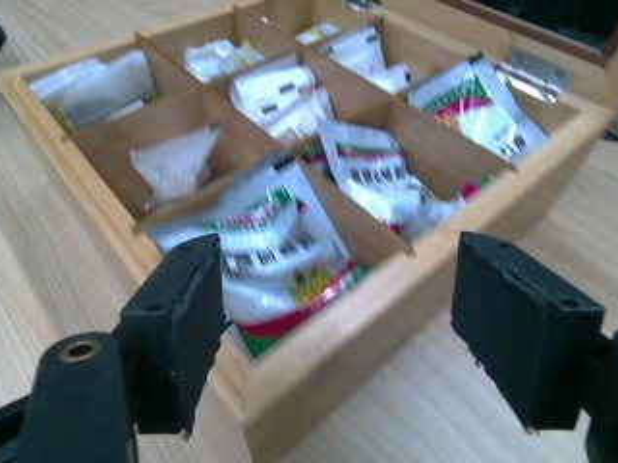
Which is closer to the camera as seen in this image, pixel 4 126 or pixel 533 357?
pixel 533 357

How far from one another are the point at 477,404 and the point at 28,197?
28.3 cm

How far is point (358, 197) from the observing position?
0.18 metres

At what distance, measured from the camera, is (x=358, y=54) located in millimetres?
266

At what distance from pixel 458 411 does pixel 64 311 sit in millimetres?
197

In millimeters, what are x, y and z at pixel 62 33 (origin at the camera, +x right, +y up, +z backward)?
(-240, 193, -402)

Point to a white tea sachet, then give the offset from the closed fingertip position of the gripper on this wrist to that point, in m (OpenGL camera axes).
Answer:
(275, 253), offset (-0.020, 0.000, -0.047)

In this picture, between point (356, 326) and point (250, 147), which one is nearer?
point (356, 326)

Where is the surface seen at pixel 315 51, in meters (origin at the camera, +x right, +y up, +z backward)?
(0.004, 0.104, -0.240)

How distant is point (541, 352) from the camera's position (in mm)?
70

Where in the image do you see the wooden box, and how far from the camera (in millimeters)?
[348, 326], 131 millimeters

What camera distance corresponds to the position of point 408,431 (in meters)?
0.18

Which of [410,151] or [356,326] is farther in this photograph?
[410,151]

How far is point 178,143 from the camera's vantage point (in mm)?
215

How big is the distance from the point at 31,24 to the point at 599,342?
1.726ft

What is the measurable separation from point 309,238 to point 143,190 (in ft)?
0.38

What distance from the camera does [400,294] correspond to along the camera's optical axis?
0.14 m

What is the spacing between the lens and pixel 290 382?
0.12m

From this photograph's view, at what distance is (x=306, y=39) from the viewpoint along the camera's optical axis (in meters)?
0.31
